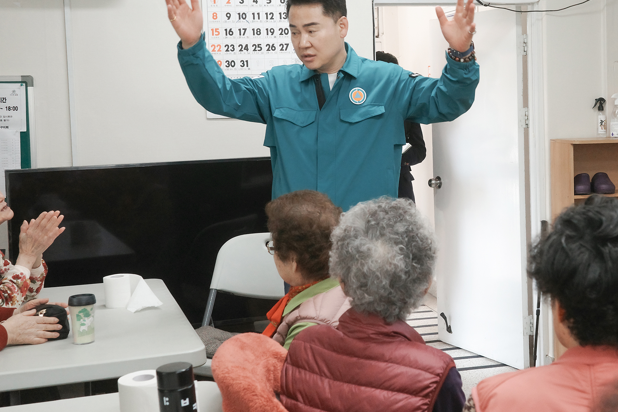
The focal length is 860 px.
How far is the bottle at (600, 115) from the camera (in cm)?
470.6
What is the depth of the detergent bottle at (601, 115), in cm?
470.6
